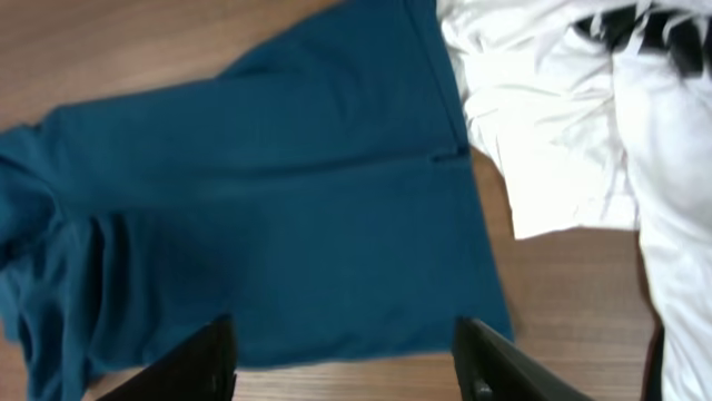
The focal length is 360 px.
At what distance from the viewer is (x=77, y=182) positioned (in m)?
0.428

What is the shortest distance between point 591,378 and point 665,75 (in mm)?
262

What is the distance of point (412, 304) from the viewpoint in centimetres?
35.8

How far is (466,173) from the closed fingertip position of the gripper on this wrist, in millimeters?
260

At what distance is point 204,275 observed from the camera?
0.413 meters

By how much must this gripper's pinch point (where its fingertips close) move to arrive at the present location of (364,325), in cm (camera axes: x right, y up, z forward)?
(1.2, -9.6, 27.9)

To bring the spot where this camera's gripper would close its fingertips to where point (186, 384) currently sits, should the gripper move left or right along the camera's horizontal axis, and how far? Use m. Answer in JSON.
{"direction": "left", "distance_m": 0.030}

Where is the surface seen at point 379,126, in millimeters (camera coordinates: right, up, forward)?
(26, 68, 339)

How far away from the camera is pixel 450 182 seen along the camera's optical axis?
33.1cm

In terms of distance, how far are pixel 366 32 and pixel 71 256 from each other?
16.89 inches

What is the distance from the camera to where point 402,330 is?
0.364 metres

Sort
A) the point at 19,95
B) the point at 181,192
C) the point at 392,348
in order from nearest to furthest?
the point at 392,348
the point at 181,192
the point at 19,95

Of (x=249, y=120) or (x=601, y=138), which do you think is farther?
(x=249, y=120)

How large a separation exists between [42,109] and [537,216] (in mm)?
572

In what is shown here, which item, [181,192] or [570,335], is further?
[181,192]

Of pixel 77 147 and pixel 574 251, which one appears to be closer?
pixel 574 251

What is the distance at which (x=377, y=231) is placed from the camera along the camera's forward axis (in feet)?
1.167

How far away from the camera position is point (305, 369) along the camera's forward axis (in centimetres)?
40.0

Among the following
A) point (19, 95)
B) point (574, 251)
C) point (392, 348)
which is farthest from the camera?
point (19, 95)

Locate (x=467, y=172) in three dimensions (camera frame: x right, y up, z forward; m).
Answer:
(0.104, 0.024, 0.326)

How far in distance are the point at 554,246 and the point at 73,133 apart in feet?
1.759

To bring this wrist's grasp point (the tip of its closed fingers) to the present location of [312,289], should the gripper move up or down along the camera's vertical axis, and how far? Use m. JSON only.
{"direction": "down", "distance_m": 0.060}

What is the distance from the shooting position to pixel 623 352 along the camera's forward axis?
1.035 ft

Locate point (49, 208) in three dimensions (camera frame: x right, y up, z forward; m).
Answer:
(-0.376, -0.012, 0.444)

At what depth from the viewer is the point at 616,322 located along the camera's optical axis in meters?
0.314

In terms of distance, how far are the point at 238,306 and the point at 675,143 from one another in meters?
0.428

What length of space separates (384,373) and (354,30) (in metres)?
0.342
